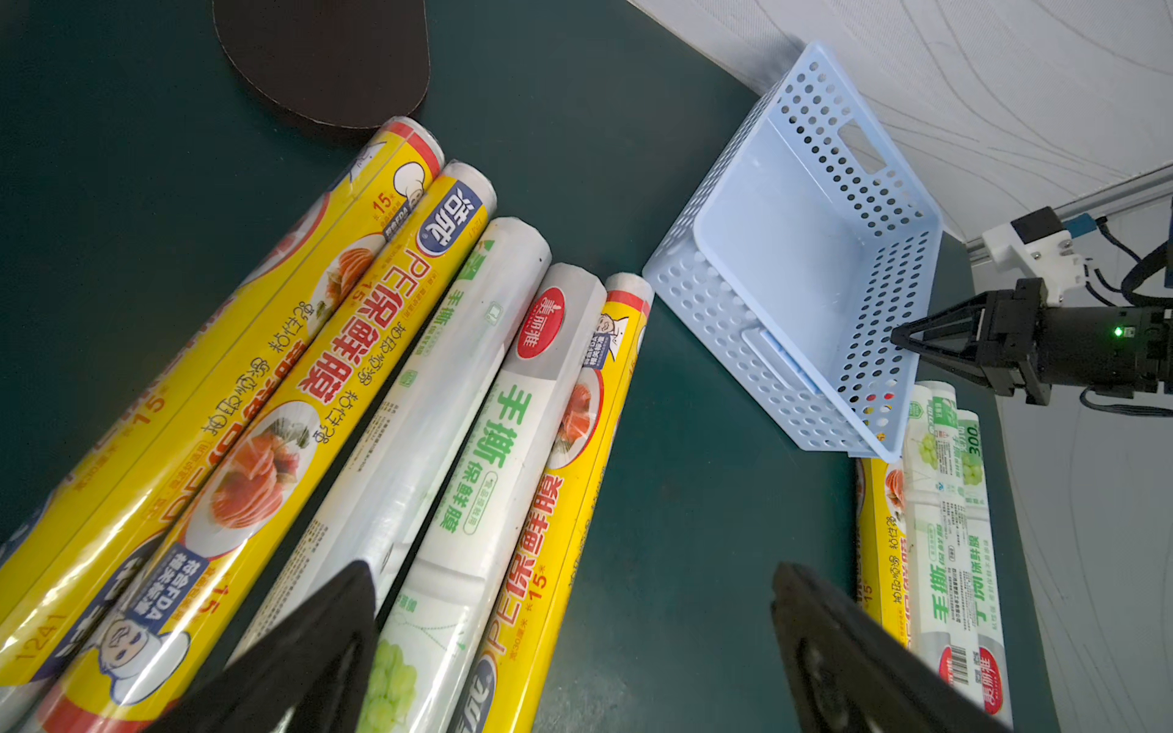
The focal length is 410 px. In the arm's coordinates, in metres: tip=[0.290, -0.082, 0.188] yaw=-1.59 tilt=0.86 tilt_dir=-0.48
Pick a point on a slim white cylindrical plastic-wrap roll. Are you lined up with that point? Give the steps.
Slim white cylindrical plastic-wrap roll: at (376, 505)
Spot straight below the gripper: (456, 528)
Error right in the image ≈ -0.039 m
Error up in the image ≈ 0.011 m
Image right, in the arm's axes = (cos(yaw), sin(yaw)) = (cos(-1.59), sin(-1.59)) = (-0.019, -1.000)
Image up, in the arm's axes = (-sin(yaw), cos(yaw)) = (1.000, -0.019)
Move = error right · image right + error up · image up = -0.039 · (-0.019, -1.000) + 0.011 · (1.000, -0.019) = (0.012, 0.039) m
Target = tip + move = (0.290, -0.082) + (0.012, 0.039) = (0.302, -0.043) m
Length of the move = √(0.012² + 0.039²) = 0.041 m
Lined up (within 0.02 m)? 0.041 ≥ 0.02, so no
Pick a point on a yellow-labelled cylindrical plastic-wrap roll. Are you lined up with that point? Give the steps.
Yellow-labelled cylindrical plastic-wrap roll: at (136, 665)
Spot straight below the gripper: (456, 528)
Error right in the image ≈ -0.115 m
Error up in the image ≈ -0.041 m
Image right, in the arm's axes = (cos(yaw), sin(yaw)) = (cos(-1.59), sin(-1.59)) = (-0.019, -1.000)
Image up, in the arm's axes = (-sin(yaw), cos(yaw)) = (1.000, -0.019)
Move = error right · image right + error up · image up = -0.115 · (-0.019, -1.000) + (-0.041) · (1.000, -0.019) = (-0.039, 0.116) m
Target = tip + move = (0.290, -0.082) + (-0.039, 0.116) = (0.251, 0.034) m
Length of the move = √((-0.039)² + 0.116²) = 0.122 m
Lined up (within 0.02 m)? 0.122 ≥ 0.02, so no
